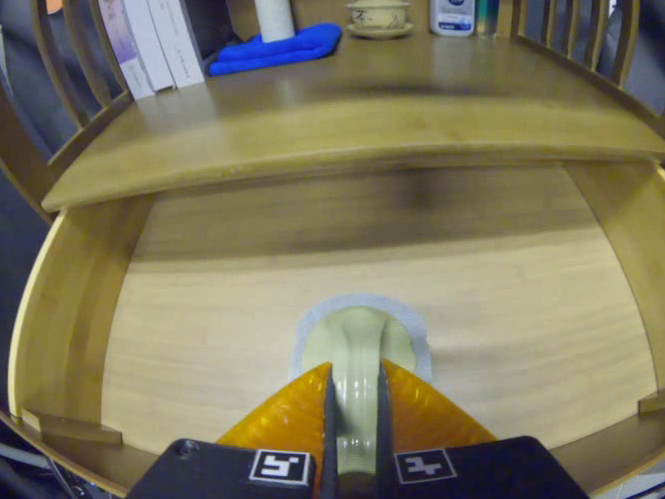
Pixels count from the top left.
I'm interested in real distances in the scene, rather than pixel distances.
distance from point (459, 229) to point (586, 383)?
They're about 18.7 centimetres apart.

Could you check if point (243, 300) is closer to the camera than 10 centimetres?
No.

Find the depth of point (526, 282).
Roughly 22.2 centimetres.

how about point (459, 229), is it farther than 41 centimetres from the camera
No.

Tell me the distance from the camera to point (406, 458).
I'd say 6.6 centimetres.

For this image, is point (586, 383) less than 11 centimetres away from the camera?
No.

